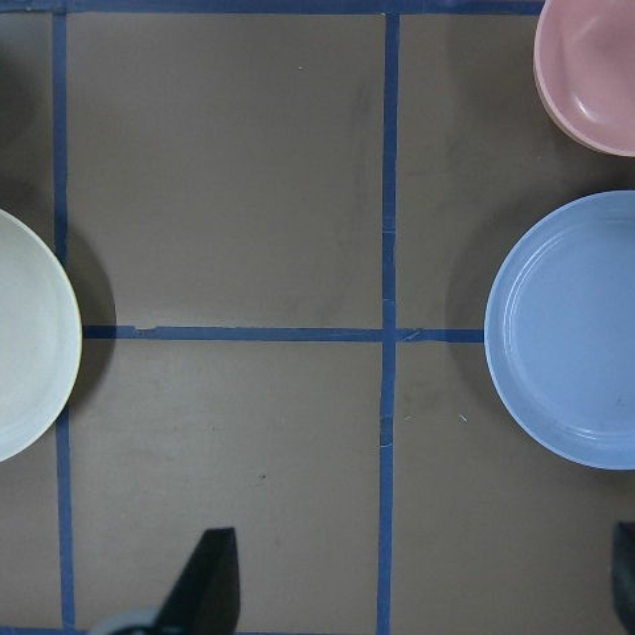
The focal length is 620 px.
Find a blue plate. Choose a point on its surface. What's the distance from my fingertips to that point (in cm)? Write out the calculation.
Where the fingertips would meet: pixel (421, 539), depth: about 16.0 cm
Blue plate: pixel (625, 328), depth: about 46.1 cm
Ahead = object depth - fingertip depth = 46.1 - 16.0 = 30.1 cm
Right of the fingertips: about 17.5 cm
Down from the fingertips: about -4.9 cm
Distance = sqrt(ahead^2 + right^2 + down^2) = sqrt(30.1^2 + 17.5^2 + (-4.9)^2) = 35.2 cm
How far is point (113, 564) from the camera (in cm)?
47.7
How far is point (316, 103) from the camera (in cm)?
45.3
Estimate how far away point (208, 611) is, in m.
0.120
